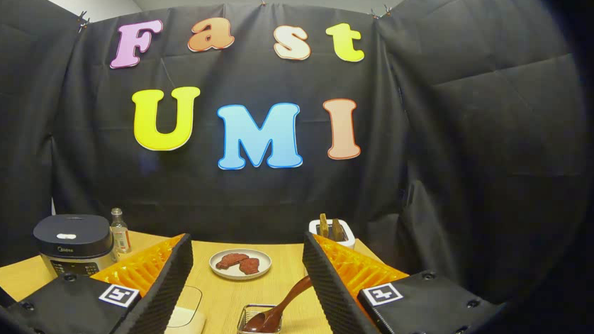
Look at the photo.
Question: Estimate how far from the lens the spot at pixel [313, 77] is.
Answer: 100.3 cm or so.

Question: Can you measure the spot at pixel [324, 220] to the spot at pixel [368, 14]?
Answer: Straight line: 137.9 cm.

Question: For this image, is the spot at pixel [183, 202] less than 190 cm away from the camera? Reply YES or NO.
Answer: YES

